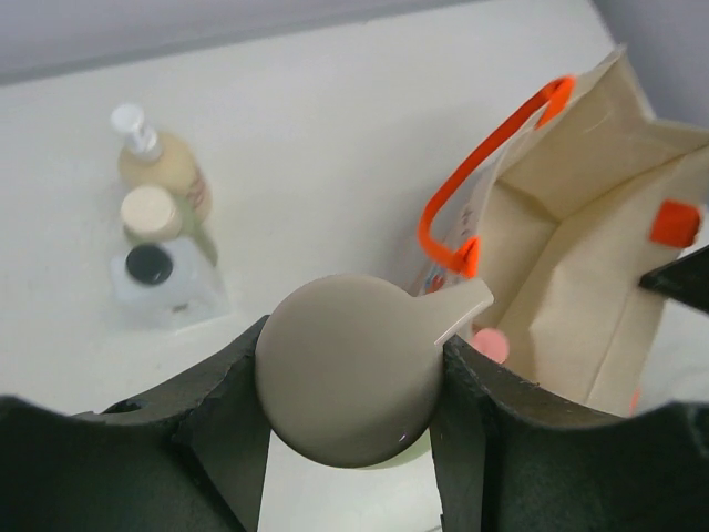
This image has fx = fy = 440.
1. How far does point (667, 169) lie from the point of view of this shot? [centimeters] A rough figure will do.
40 cm
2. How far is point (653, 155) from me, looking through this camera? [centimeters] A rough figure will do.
41 cm
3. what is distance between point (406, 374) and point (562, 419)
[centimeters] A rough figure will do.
5 cm
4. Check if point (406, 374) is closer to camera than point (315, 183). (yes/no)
yes
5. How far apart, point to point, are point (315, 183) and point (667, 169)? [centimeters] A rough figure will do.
40 cm
